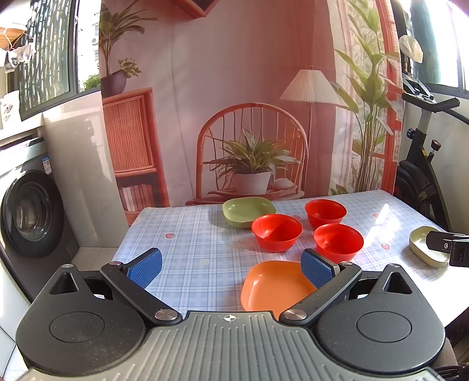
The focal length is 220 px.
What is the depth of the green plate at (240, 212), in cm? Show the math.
Physical span ≈ 14.7 cm
Edge pixels: (224, 215), (275, 209)
Span in the image = √((275 − 224)² + (215 − 209)²) = 51 px
Distance from the camera = focal length × physical span / span in the image = 220 × 14.7 / 51 = 63.4 cm
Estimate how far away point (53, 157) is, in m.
1.027
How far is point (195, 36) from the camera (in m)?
0.568
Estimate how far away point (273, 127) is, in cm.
72.0
